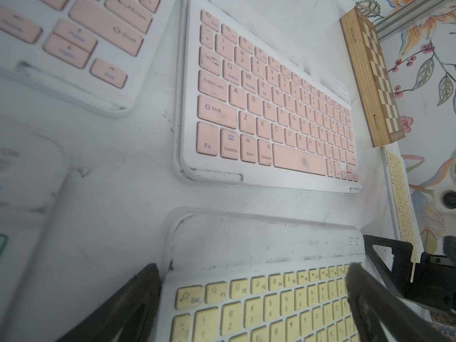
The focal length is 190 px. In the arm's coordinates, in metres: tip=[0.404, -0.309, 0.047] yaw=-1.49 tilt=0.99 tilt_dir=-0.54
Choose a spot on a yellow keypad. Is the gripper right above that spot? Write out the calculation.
Yellow keypad: pixel (188, 295)
Spot straight below the gripper: (226, 267)
Error right in the image ≈ -0.022 m
Error up in the image ≈ -0.009 m
Image right, in the arm's axes = (cos(yaw), sin(yaw)) = (cos(-1.49), sin(-1.49)) = (0.081, -0.997)
Image up, in the arm's axes = (-sin(yaw), cos(yaw)) = (0.997, 0.081)
Move = error right · image right + error up · image up = -0.022 · (0.081, -0.997) + (-0.009) · (0.997, 0.081) = (-0.011, 0.021) m
Goal = tip + move = (0.404, -0.309) + (-0.011, 0.021) = (0.393, -0.288) m
Length of the move = √((-0.011)² + 0.021²) = 0.024 m
Lined up (within 0.02 m)? 0.024 ≥ 0.02, so no
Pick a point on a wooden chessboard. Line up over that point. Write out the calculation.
Wooden chessboard: pixel (359, 30)
Spot straight below the gripper: (226, 267)
Error right in the image ≈ 0.252 m
Error up in the image ≈ 0.338 m
Image right, in the arm's axes = (cos(yaw), sin(yaw)) = (cos(-1.49), sin(-1.49)) = (0.081, -0.997)
Image up, in the arm's axes = (-sin(yaw), cos(yaw)) = (0.997, 0.081)
Move = error right · image right + error up · image up = 0.252 · (0.081, -0.997) + 0.338 · (0.997, 0.081) = (0.357, -0.224) m
Goal = tip + move = (0.404, -0.309) + (0.357, -0.224) = (0.761, -0.533) m
Length of the move = √(0.357² + (-0.224)²) = 0.421 m
Lined up to begin with (within 0.02 m)? 0.421 ≥ 0.02, so no
